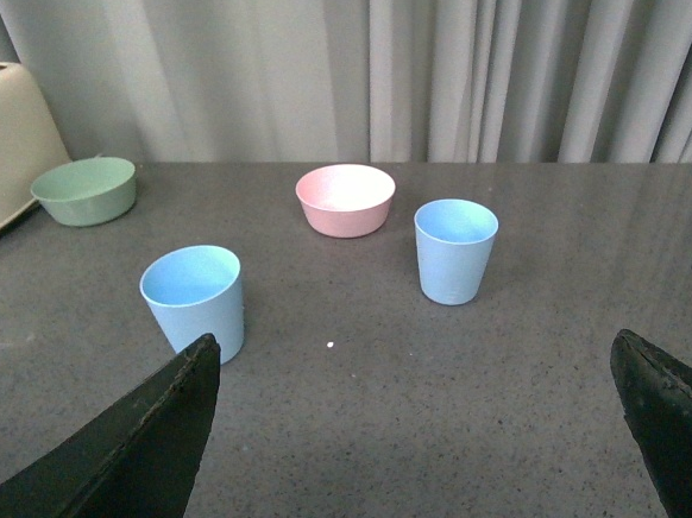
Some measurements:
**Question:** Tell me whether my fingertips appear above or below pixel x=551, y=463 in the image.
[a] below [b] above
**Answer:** [b]

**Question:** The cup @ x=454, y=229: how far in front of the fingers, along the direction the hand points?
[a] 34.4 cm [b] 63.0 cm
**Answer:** [a]

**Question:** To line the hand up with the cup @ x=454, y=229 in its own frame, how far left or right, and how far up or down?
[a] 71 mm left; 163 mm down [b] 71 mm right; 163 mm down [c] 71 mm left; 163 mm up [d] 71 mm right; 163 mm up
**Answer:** [b]

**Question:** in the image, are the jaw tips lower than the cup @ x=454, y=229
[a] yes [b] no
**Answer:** [a]

